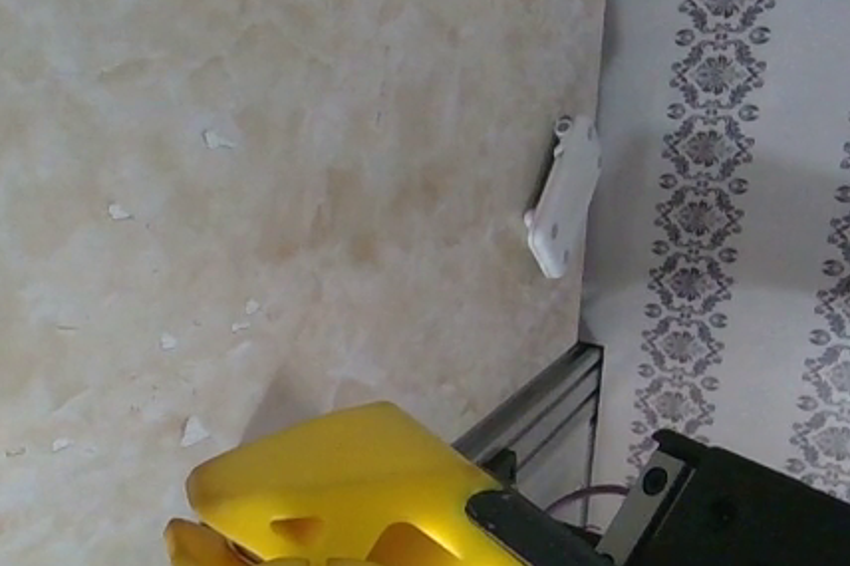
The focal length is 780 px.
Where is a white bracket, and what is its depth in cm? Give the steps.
Position in the image: (565, 197)
Edge pixels: (540, 266), (591, 120)
Size in the image = √((591 − 540)² + (266 − 120)²) = 155 px
Real size ≈ 11.1 cm
Depth = focal length × real size ÷ size in the image = 780 × 11.1 ÷ 155 = 55.9 cm
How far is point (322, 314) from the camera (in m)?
0.374
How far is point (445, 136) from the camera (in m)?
0.438
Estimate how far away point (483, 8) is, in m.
0.449
